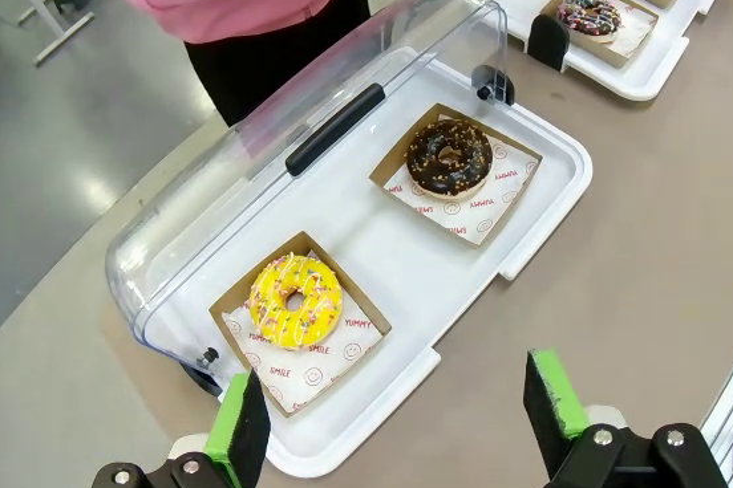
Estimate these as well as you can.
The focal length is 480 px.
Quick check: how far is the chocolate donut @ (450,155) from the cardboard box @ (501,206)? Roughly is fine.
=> 8 cm
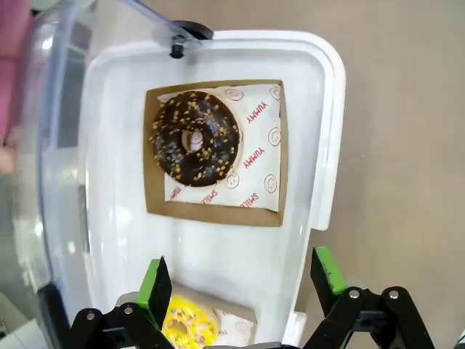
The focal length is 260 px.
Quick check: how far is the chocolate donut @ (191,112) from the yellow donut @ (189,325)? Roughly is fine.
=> 23 cm
